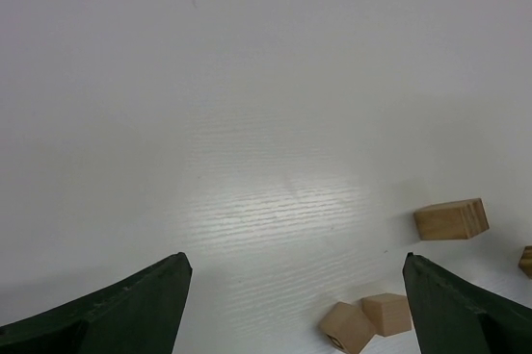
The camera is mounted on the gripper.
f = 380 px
To get the lone brick at (451, 219) to the horizontal middle of the wrist-camera image, which way does it need to be moved sideways?
[a] right
[b] left
Answer: b
Would the lone brick at (451, 219) be too wide for fingers opened to 7.3 centimetres?
[a] No
[b] Yes
Answer: a
